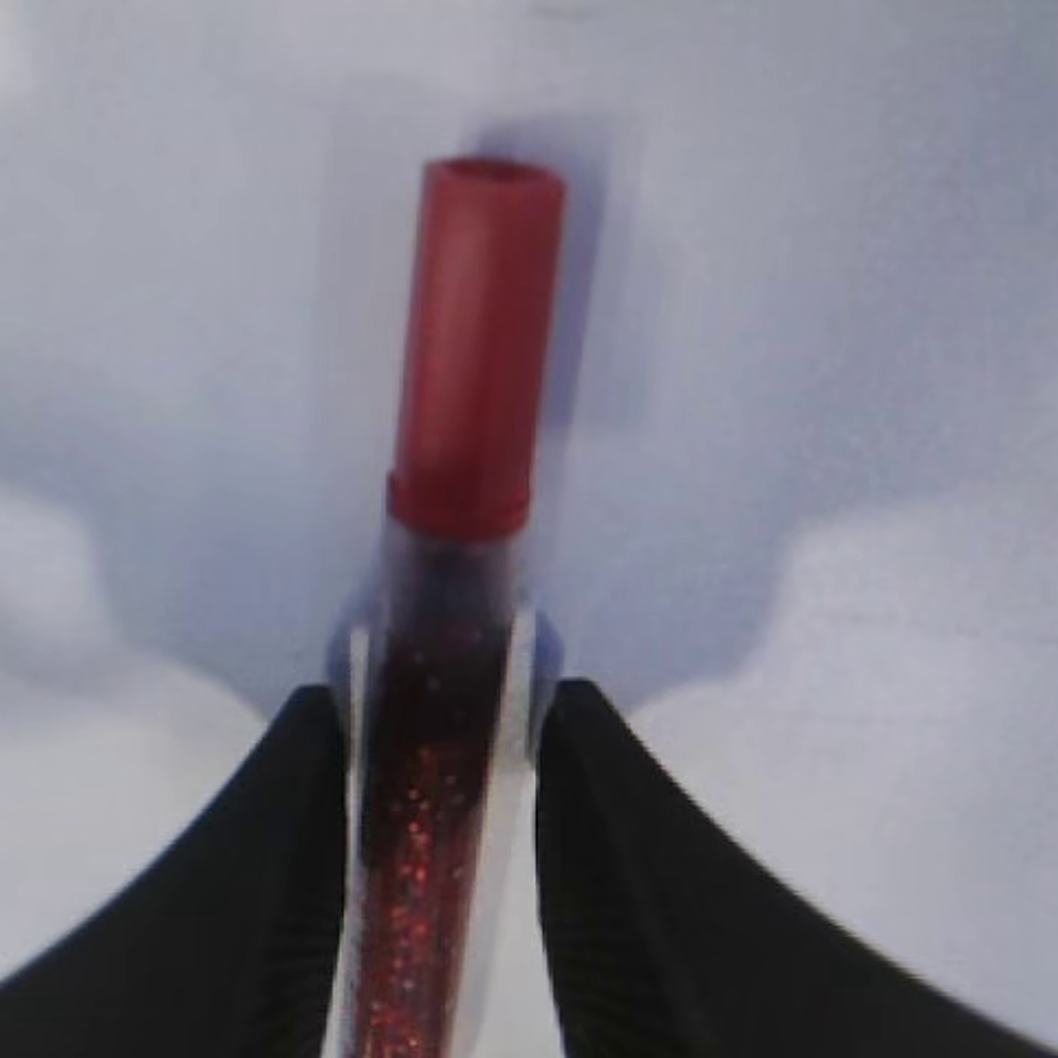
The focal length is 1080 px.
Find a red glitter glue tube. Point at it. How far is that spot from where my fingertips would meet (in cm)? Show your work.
Where the fingertips would meet: at (435, 714), depth: about 12.1 cm
Red glitter glue tube: at (492, 214), depth: about 8.7 cm
Forward = object depth - fingertip depth = 8.7 - 12.1 = -3.4 cm
Right of the fingertips: about 0.5 cm
Down from the fingertips: about -4.7 cm
Distance = sqrt(forward^2 + right^2 + down^2) = sqrt((-3.4)^2 + 0.5^2 + (-4.7)^2) = 5.8 cm
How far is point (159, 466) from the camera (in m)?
0.111
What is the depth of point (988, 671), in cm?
11.7
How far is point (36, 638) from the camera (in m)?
0.122
